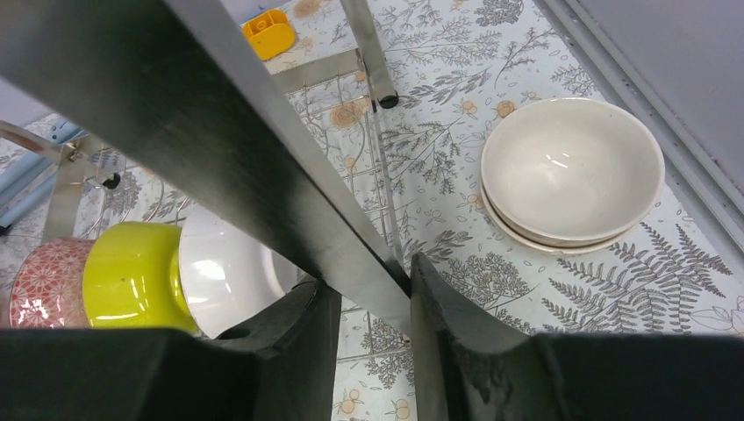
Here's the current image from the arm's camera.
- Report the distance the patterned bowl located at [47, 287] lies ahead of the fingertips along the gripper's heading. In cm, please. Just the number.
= 5.3
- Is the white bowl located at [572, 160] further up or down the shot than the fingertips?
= up
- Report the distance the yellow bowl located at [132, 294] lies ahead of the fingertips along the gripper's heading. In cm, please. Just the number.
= 4.4
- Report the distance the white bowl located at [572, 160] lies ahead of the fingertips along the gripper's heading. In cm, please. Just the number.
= 14.2
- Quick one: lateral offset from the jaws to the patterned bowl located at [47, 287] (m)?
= left: 0.239
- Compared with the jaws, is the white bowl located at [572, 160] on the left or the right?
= right
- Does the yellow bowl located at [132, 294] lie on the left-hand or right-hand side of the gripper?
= left
